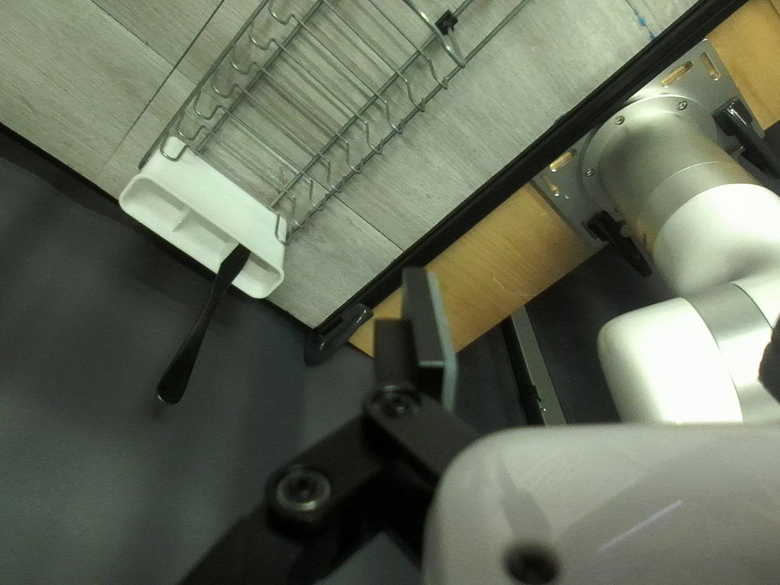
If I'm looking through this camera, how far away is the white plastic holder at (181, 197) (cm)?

51.0 cm

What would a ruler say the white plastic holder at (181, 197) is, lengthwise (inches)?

6.0 in

